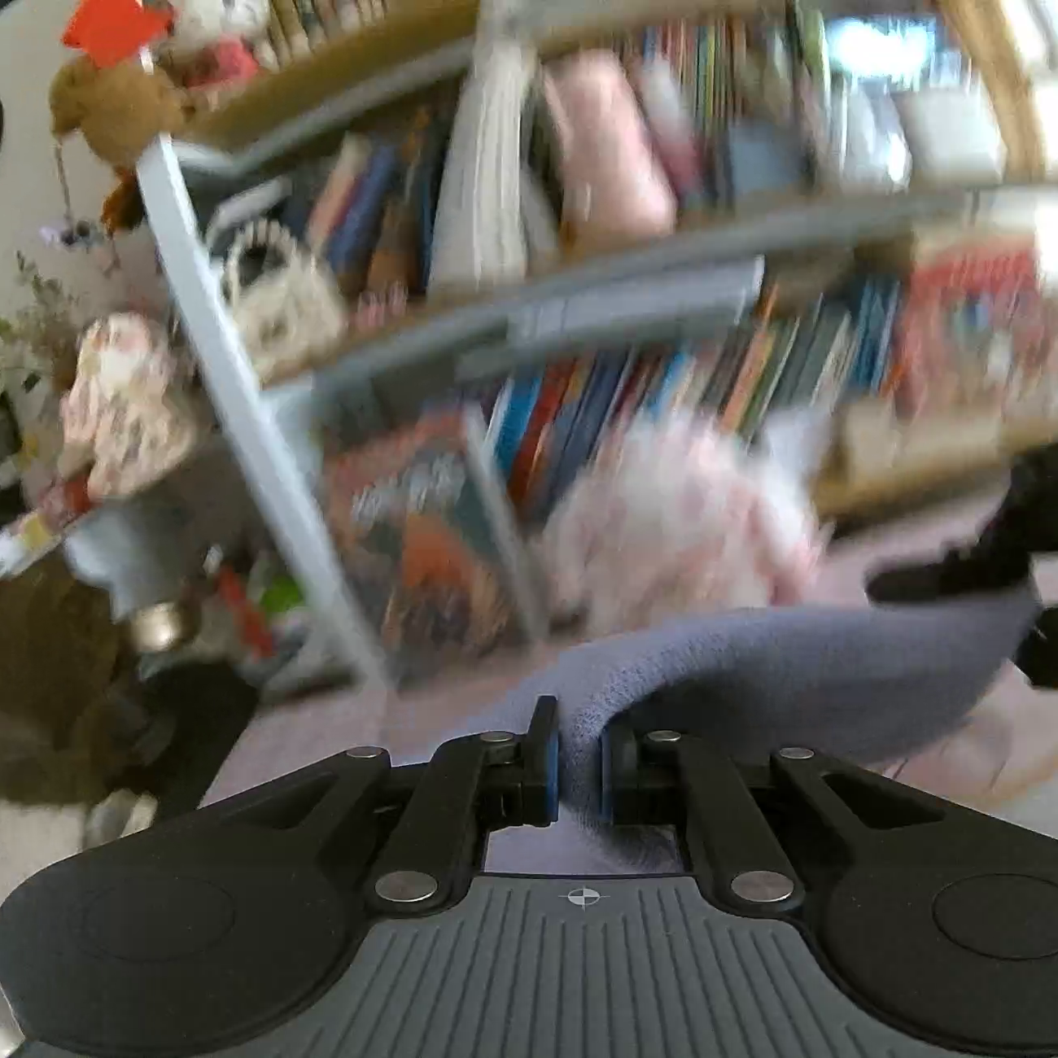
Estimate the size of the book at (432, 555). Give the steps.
Real span ≈ 21.6 cm
Edge pixels: (393, 434), (466, 660)
Span in pixels = sqrt((466 - 393)^2 + (660 - 434)^2) = 237 px
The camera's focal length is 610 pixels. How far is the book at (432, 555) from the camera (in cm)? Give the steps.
Depth = focal length * real span / span in pixels = 610 * 21.6 / 237 = 55.6 cm
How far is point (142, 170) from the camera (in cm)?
38.5
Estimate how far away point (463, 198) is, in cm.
43.0
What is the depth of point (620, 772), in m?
0.095
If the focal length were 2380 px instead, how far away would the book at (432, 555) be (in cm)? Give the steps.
Depth = focal length * real span / span in pixels = 2380 * 21.6 / 237 = 216.9 cm
